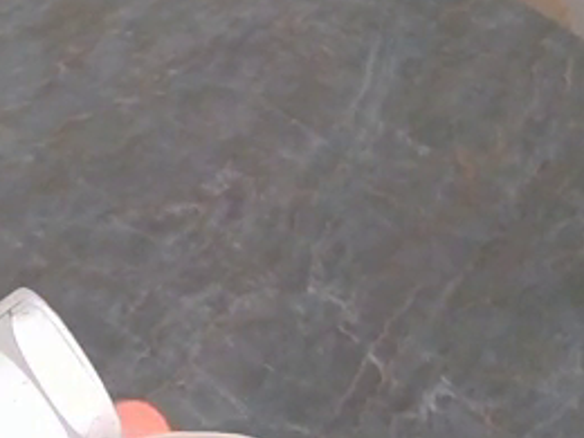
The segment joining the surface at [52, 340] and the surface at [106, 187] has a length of 34.6 cm.
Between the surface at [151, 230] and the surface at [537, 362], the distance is 18.6 cm.
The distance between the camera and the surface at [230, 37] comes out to 56.8 cm.
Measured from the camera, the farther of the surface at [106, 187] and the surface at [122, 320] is the surface at [106, 187].
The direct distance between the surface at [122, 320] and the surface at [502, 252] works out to 20.1 cm.
